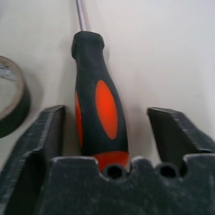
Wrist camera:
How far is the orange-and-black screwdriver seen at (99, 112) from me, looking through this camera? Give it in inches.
3.5 inches.
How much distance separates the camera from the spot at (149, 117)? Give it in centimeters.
10.5 centimeters.
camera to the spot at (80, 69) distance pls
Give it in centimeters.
10.1 centimeters.
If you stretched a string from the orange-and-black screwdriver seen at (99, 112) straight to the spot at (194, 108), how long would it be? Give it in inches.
2.8 inches.
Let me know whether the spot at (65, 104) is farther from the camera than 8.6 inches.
No.
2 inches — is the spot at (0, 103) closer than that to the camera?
No.
